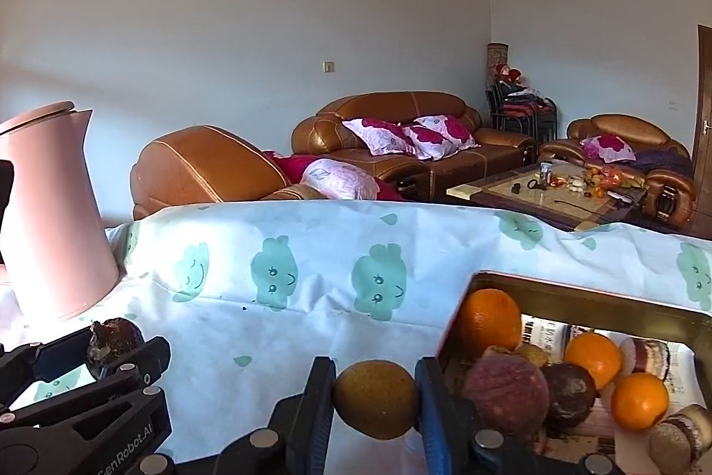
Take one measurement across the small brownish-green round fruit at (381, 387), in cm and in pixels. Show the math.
Physical span ≈ 2.3 cm
Opposite edges: (360, 431), (394, 363)
Span in pixels = √((394 - 360)² + (431 - 363)²) = 76 px
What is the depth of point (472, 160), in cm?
260.3
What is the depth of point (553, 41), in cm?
325.8
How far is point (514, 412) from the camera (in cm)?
14.7
